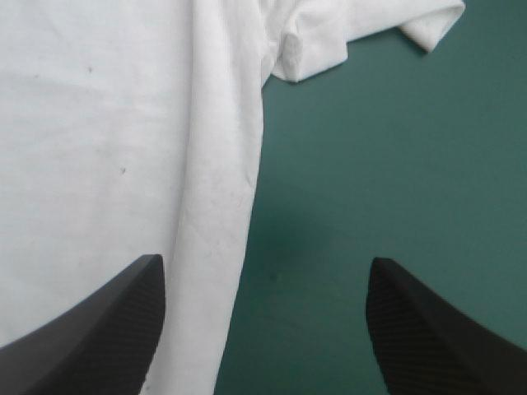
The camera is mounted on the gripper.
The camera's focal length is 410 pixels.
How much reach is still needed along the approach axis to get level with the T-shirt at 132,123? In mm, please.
103 mm more.
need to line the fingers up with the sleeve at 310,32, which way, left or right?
That's right.
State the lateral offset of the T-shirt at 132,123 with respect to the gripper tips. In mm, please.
Something like 68 mm to the left.
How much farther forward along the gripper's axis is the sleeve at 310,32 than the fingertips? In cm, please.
The sleeve at 310,32: 12.4 cm.
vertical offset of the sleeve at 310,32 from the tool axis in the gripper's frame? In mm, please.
Move the gripper 69 mm up.
